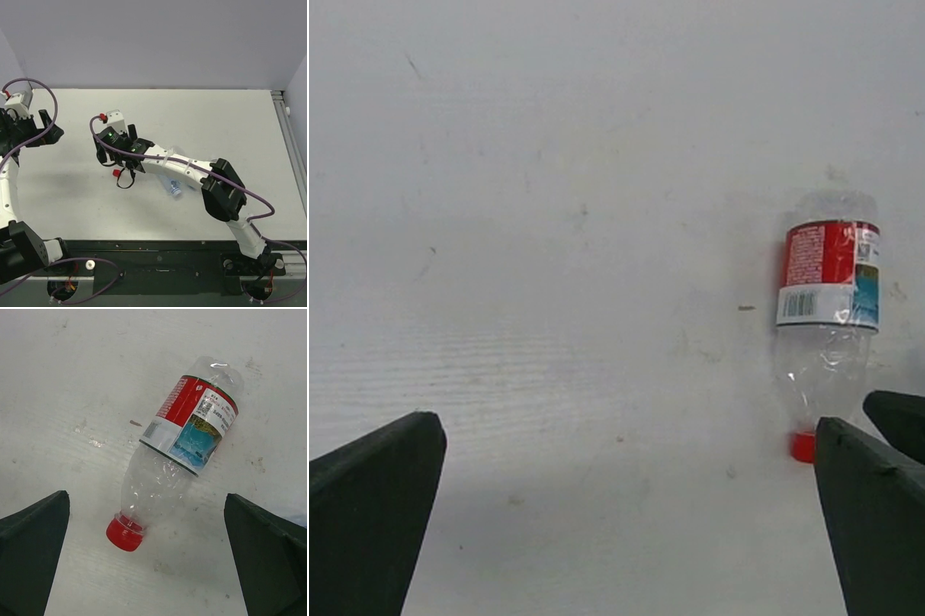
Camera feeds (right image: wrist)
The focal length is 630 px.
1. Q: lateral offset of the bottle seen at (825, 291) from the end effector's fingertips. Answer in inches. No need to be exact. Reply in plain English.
The sideways correction needed to align the end effector with the bottle seen at (825, 291) is 4 in right.
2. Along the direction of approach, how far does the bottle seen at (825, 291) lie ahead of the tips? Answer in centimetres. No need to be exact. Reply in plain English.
Counting only the direction the gripper points, the bottle seen at (825, 291) is ahead of the jaw tips by 20 cm.
